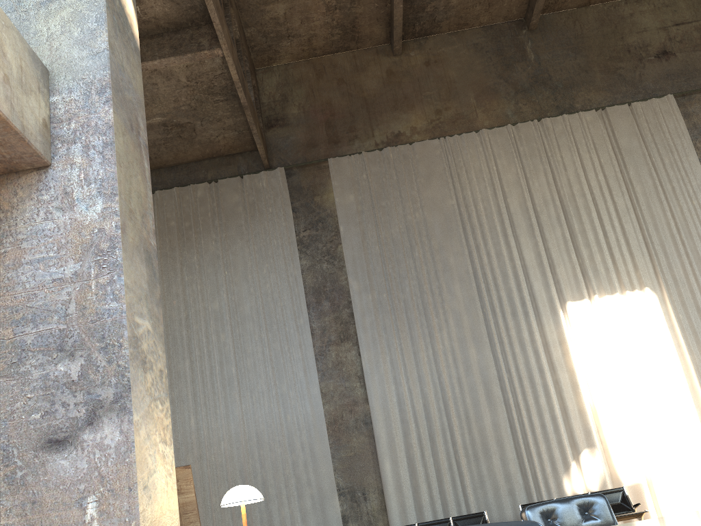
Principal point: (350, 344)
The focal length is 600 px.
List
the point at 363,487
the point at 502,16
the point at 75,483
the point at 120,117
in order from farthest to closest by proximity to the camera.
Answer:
1. the point at 502,16
2. the point at 363,487
3. the point at 120,117
4. the point at 75,483

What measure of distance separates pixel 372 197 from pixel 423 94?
2.96 m

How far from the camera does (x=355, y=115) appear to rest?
13705 millimetres

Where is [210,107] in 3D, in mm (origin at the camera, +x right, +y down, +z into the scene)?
(-2808, -4742, 12067)

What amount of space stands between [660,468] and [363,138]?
9.10 meters

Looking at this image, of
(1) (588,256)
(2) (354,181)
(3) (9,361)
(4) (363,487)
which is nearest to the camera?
(3) (9,361)

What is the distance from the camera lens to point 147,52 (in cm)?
1007

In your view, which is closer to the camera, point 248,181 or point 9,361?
point 9,361

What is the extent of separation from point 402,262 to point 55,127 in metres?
9.14

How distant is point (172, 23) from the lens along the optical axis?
10.0 metres

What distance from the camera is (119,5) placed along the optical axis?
169 inches

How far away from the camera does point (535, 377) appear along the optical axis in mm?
11557

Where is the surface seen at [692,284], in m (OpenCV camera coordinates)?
(6.75, -1.18, 11.88)

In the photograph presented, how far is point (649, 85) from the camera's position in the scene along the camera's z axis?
1343 cm

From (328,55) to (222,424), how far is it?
897cm

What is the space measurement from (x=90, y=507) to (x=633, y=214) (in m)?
12.3

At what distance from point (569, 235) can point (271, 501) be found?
8025 mm

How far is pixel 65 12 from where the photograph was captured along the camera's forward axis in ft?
13.1

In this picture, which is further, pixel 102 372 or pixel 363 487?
pixel 363 487

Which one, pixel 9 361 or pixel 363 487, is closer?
pixel 9 361

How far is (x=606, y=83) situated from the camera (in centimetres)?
1351

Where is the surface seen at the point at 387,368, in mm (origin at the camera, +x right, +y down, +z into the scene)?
(722, 468, 11860)

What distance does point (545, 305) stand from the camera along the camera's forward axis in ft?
39.3
